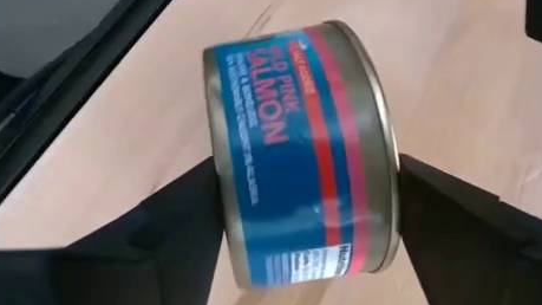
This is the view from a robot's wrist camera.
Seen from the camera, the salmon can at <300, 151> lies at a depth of 9.0cm.
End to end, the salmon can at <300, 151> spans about 6.7cm.
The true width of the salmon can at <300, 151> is 4.3cm.
